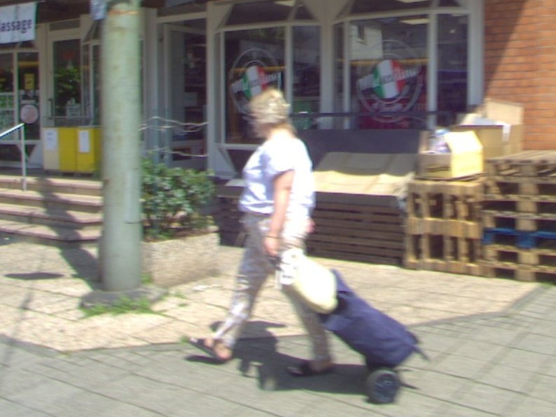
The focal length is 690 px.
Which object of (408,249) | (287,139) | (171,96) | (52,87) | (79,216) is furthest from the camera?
(52,87)

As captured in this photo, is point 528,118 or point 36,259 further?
point 36,259

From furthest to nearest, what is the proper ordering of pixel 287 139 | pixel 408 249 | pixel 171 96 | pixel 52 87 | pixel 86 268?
pixel 52 87 > pixel 171 96 > pixel 86 268 > pixel 408 249 > pixel 287 139

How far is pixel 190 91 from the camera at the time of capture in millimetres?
12063

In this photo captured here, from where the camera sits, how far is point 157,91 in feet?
34.5

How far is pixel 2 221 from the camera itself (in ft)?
30.9

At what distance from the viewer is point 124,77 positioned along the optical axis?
5433 mm

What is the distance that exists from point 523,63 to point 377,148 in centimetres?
178

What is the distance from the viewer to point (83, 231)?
27.7ft

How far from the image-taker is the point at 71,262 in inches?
293

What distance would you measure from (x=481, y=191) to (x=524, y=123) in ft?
4.34

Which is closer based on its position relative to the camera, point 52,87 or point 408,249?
point 408,249

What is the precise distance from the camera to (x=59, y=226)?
8859 millimetres

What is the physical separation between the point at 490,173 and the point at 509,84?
152 centimetres

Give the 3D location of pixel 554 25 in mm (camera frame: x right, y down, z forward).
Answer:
(2811, -1777, 6600)

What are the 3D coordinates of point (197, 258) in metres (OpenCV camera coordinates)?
(-0.69, 0.41, 6.33)

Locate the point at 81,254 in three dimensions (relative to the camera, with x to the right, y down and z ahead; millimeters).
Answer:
(-2080, 454, 7919)

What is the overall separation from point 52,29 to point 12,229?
4.46 m

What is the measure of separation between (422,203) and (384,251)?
84 cm

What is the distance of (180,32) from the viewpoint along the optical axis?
1066 cm

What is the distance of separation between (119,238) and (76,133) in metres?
5.22

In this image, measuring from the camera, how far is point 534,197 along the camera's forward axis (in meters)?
5.65

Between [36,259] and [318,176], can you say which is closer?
[318,176]
